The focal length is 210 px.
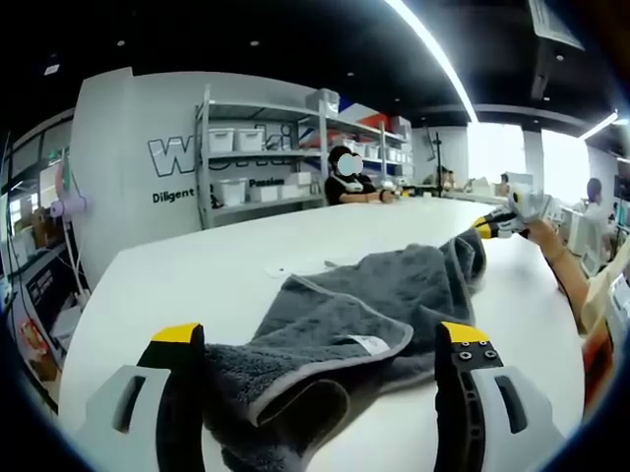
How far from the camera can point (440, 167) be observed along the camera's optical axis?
6.584 feet

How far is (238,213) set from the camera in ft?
8.47

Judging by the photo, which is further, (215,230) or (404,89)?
(404,89)

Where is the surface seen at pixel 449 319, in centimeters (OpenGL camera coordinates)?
(14.8, -9.4, -18.9)

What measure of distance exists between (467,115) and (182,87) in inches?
261.03

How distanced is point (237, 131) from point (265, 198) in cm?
82.6

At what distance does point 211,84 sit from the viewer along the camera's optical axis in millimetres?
1944

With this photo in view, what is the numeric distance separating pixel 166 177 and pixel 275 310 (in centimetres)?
247.0

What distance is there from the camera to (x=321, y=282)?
0.34m

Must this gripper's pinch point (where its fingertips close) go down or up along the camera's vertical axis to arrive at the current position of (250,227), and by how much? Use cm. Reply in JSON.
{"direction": "up", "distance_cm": 8.5}

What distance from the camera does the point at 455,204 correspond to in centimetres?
137.5

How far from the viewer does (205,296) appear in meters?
0.33

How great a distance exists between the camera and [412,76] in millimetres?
2708

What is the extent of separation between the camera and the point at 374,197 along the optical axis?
146.3 cm

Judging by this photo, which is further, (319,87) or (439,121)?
(439,121)

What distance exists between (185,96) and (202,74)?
0.43m

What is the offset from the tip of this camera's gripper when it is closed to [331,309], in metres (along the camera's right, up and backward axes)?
(0.018, -0.039, -0.119)

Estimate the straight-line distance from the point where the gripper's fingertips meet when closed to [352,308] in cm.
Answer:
13.1

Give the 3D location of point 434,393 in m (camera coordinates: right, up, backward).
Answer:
(0.113, -0.153, -0.135)

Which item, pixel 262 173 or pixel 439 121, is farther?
pixel 439 121

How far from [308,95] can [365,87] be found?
134.5cm

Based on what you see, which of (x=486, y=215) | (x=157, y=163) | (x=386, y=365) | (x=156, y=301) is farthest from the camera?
(x=157, y=163)

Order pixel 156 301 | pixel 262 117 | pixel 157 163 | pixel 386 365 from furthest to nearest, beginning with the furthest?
1. pixel 262 117
2. pixel 157 163
3. pixel 156 301
4. pixel 386 365

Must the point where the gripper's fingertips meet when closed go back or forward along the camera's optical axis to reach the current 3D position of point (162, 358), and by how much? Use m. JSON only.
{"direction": "back", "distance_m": 0.060}

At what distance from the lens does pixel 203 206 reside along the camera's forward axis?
218.3 centimetres

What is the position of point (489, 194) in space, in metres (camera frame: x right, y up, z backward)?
(2.795, 0.681, -2.508)

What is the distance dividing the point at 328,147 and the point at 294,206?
1.06m
